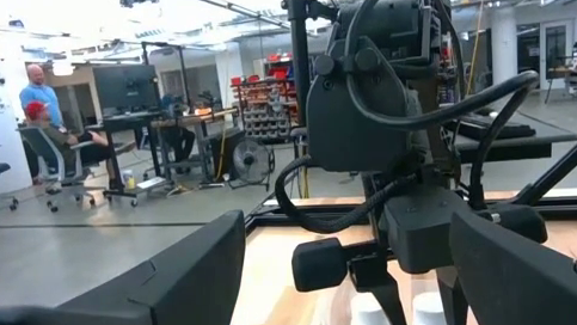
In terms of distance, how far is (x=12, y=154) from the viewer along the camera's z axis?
15.567 feet

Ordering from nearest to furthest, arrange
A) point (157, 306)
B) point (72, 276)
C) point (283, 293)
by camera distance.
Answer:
1. point (157, 306)
2. point (283, 293)
3. point (72, 276)

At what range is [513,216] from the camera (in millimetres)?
268

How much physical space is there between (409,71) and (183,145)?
4.433m

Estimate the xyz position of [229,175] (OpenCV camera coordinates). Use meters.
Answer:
(-0.613, 0.133, 4.163)

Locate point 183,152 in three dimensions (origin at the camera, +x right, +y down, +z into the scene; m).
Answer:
(-1.195, -0.117, 4.518)

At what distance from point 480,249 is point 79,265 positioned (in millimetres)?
3377

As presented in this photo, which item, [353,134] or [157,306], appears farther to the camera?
[353,134]

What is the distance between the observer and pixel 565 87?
4.417 m

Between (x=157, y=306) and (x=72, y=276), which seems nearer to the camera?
(x=157, y=306)

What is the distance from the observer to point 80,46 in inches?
203.95

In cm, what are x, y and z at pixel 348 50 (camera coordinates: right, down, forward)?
(3.4, -6.2, 21.4)

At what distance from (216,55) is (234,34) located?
1.225 ft

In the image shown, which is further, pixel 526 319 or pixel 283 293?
pixel 283 293

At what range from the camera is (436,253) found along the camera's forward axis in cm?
22.4

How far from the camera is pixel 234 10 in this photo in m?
4.967

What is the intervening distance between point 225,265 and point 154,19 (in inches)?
223.42

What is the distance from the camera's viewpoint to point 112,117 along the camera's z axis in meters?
4.294

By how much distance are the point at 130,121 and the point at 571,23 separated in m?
5.203

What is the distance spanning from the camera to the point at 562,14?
4.340m

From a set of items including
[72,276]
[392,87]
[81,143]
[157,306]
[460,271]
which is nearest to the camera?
[157,306]

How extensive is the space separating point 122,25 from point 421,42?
18.618 feet

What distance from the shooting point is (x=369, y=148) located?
213mm
